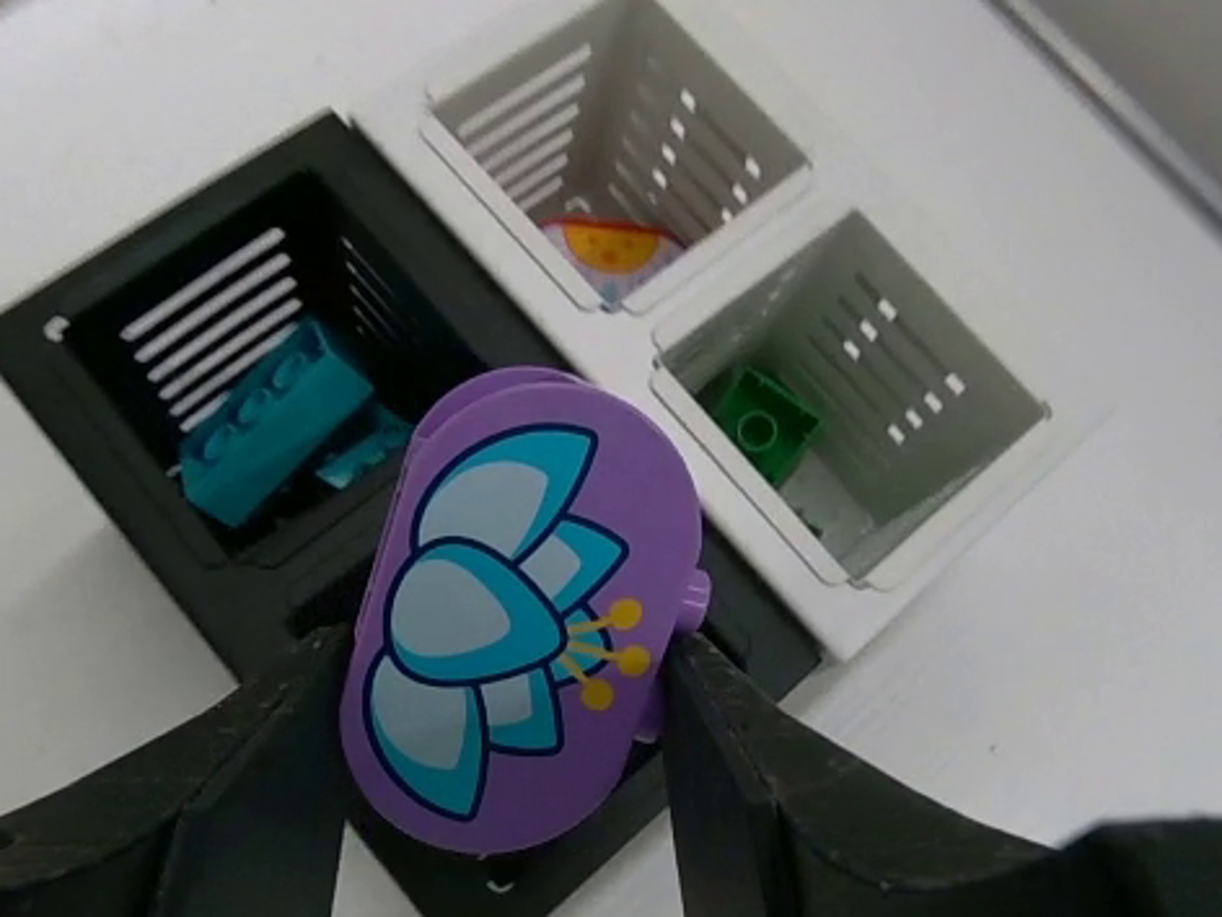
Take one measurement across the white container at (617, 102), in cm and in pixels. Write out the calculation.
True span ~ 18.5 cm
Edges: (506, 15), (973, 535)
Apparent span = sqrt((973 - 506)**2 + (535 - 15)**2) = 699 px
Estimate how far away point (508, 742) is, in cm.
13.1
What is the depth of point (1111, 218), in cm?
43.9
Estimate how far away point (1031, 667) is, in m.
0.381
